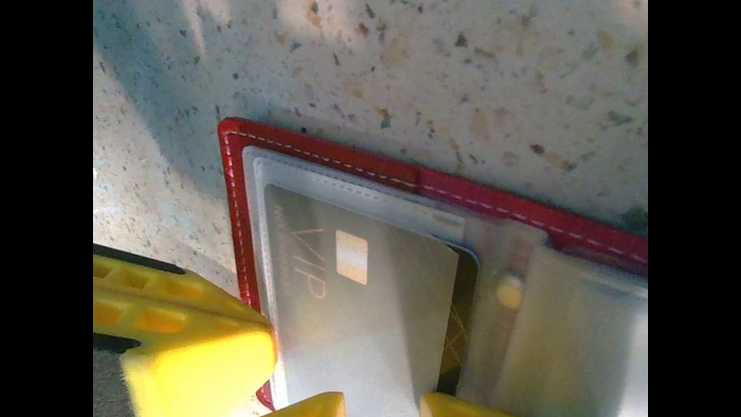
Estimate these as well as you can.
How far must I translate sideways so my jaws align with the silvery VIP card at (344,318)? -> Left by 9 millimetres.
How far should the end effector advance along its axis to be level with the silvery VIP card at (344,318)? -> 14 millimetres.
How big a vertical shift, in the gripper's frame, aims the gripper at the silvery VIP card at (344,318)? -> Up by 16 millimetres.
